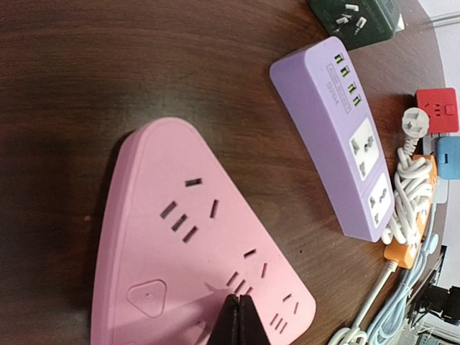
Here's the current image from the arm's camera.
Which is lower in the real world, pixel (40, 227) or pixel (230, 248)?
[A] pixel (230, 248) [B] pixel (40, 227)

B

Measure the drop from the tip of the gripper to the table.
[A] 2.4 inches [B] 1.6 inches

B

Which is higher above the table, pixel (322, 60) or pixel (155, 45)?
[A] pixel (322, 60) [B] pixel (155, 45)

A

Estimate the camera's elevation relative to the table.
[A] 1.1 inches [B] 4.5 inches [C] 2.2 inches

B

